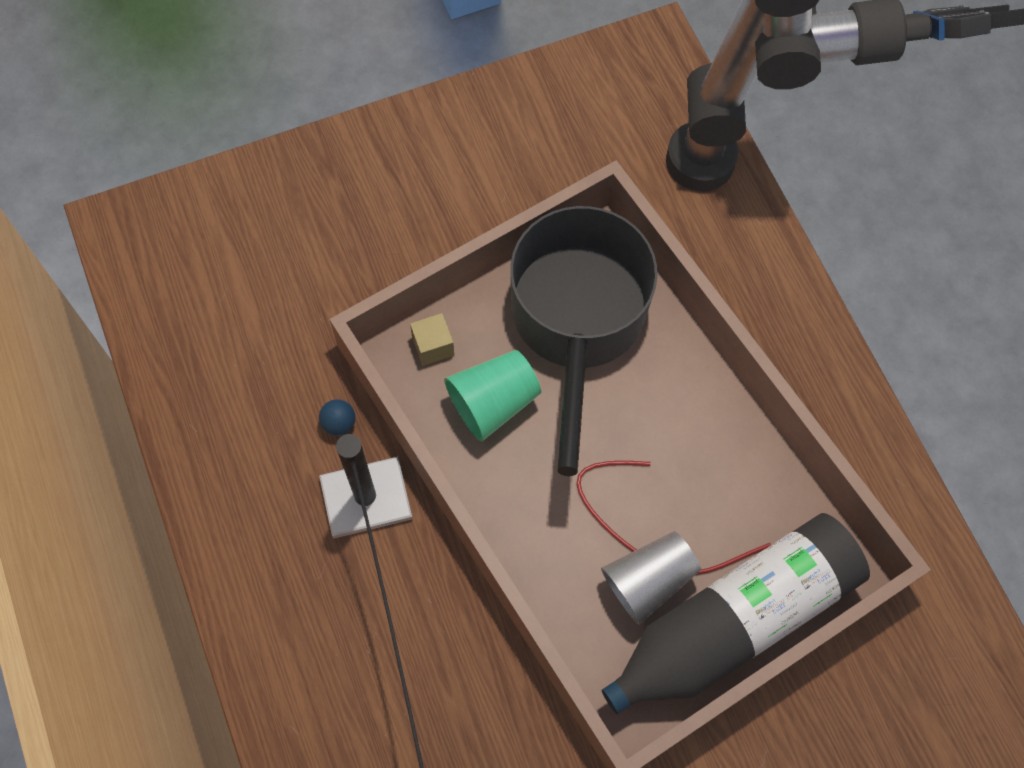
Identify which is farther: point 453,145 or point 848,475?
point 453,145

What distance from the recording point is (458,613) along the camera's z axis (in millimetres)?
1394

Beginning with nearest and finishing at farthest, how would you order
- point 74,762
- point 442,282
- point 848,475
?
point 74,762, point 848,475, point 442,282

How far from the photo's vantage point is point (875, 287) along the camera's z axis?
100.10 inches

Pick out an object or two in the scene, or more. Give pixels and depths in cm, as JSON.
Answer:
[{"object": "bottle", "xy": [742, 614], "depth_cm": 130.7}, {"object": "cup", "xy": [651, 575], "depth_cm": 133.7}]

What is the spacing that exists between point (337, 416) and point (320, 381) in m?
0.078

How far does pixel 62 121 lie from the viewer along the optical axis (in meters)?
2.661

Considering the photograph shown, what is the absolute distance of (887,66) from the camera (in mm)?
2742

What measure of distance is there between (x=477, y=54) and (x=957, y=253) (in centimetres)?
110.2

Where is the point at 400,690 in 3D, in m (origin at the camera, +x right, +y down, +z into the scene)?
(-0.121, 0.333, 1.362)

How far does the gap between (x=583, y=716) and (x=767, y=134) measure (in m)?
1.709

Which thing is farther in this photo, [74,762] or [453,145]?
[453,145]

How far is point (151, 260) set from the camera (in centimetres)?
155.0

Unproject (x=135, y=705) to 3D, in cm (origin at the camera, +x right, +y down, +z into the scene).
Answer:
(-38.6, 32.9, 128.4)

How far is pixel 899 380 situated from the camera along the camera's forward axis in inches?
97.16

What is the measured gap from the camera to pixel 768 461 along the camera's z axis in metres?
1.462

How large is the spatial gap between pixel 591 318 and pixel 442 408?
213 mm

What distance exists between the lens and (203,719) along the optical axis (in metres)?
1.635
